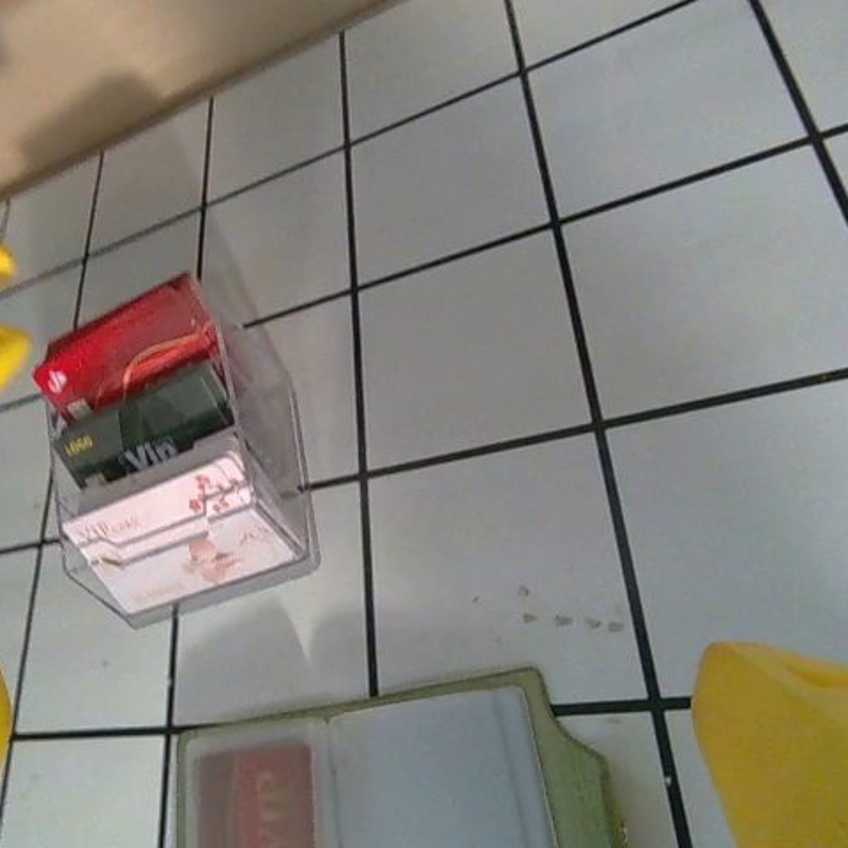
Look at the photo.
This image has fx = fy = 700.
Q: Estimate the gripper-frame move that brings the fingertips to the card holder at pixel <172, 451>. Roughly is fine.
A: Left: 7 cm, down: 7 cm, forward: 20 cm
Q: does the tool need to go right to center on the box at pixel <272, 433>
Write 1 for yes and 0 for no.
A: 0
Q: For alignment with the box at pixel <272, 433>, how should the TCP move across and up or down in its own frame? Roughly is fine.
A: Left: 3 cm, down: 7 cm
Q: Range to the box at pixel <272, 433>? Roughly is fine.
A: 31 cm
